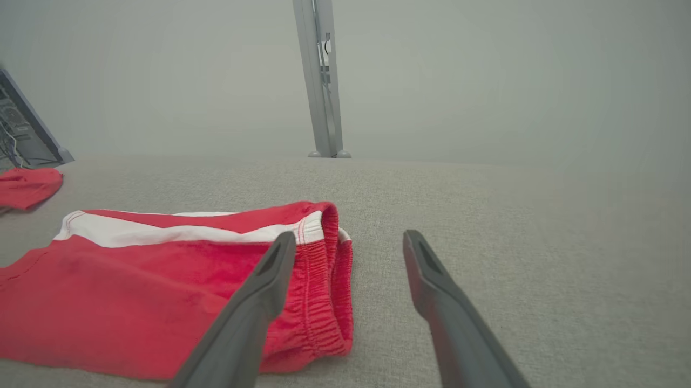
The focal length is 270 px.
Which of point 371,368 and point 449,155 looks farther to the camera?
point 449,155

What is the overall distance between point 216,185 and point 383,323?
0.28 metres

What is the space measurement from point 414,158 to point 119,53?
2.608ft

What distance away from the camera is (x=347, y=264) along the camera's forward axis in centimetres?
20.8

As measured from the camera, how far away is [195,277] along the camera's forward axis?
20.2cm

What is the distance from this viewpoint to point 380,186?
1.071ft

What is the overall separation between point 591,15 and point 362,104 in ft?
1.42

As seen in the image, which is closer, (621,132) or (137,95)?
(621,132)

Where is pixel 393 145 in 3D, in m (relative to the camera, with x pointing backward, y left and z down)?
(-0.663, -0.124, -0.176)

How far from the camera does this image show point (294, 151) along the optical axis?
28.58 inches

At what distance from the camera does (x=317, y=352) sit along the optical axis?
0.470 ft

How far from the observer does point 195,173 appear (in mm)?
387

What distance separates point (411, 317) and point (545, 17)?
572 mm

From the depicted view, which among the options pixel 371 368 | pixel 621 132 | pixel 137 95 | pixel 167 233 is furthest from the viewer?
pixel 137 95

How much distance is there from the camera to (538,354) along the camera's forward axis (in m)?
0.16

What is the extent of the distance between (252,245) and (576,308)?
9.51 inches

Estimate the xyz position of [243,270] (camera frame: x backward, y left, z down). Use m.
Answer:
(-0.202, 0.076, 0.041)

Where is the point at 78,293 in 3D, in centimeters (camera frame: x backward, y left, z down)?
(-20.1, 20.8, 6.1)

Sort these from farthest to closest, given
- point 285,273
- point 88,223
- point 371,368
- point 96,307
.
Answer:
point 88,223 > point 96,307 > point 371,368 > point 285,273

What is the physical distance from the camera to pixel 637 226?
252mm

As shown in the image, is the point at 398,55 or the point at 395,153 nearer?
the point at 398,55

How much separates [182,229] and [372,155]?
535 millimetres

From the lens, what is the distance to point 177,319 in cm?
16.8
